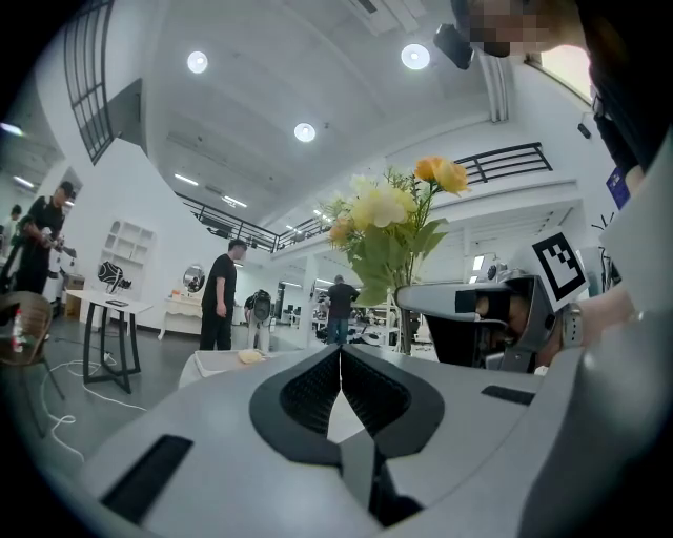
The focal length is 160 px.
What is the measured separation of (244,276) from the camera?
461.1 centimetres

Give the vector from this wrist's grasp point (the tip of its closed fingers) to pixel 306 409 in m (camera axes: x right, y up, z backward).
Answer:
(-0.023, -0.018, 0.046)

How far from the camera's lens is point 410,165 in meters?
2.917

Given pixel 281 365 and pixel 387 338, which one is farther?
pixel 387 338

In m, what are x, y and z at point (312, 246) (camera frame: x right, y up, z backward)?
(-0.565, 0.533, -3.654)

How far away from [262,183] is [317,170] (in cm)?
207.2

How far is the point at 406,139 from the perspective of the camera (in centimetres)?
291.1

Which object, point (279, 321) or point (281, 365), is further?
point (279, 321)

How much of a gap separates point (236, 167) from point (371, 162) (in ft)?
13.811

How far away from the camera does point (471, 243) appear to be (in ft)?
8.673

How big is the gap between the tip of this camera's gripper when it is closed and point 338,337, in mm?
2865

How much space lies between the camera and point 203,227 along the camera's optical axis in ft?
8.277

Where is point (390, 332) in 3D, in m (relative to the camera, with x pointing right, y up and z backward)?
(0.840, -0.997, -2.321)

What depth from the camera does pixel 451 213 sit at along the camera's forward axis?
76.23 inches

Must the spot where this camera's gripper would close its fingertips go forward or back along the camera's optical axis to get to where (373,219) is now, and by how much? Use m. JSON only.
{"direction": "forward", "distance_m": 0.037}

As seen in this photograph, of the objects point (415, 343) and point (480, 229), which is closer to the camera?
point (480, 229)

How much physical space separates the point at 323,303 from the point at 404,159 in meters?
3.726

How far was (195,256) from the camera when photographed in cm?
237.4

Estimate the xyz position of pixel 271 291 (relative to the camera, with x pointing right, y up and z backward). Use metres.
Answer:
(-2.241, -0.775, -5.202)

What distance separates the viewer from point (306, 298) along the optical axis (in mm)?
3438

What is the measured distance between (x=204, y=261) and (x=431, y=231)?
11.735ft

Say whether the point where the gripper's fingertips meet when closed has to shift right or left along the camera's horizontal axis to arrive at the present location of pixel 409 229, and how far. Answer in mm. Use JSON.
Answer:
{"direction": "right", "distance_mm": 65}

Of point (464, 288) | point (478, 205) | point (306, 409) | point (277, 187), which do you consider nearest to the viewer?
point (306, 409)

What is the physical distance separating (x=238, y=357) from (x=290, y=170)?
16.916ft

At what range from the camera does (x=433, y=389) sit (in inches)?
1.95

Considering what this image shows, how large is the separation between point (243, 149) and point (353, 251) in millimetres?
5454

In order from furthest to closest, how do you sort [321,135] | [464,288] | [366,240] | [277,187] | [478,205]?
1. [277,187]
2. [321,135]
3. [478,205]
4. [366,240]
5. [464,288]
